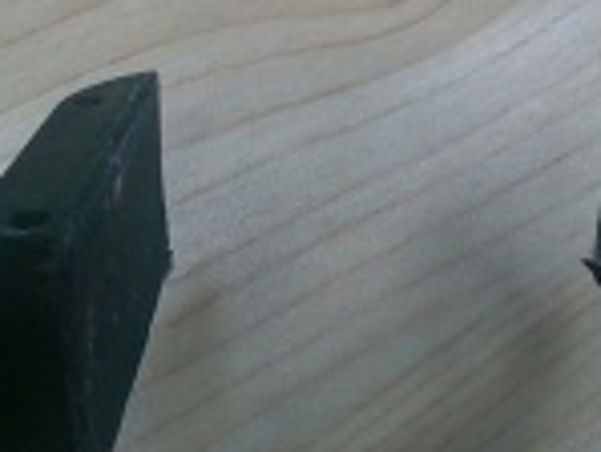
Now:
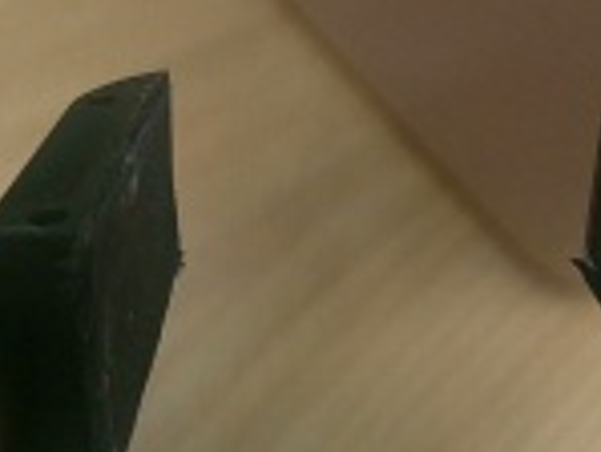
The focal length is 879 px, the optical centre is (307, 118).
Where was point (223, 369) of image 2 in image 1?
out of view
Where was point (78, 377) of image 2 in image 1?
on the gripper
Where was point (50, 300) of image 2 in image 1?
on the gripper
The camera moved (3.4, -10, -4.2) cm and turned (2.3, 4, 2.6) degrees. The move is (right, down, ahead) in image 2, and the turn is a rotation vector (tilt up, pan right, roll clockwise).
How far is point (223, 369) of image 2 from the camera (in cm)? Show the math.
Match in image 1: out of view, so can't triangulate
Estimated depth ~ 20.3 cm
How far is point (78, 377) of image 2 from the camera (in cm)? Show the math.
Match in image 1: it moves with the camera, so can't triangulate
Estimated depth ~ 7.2 cm
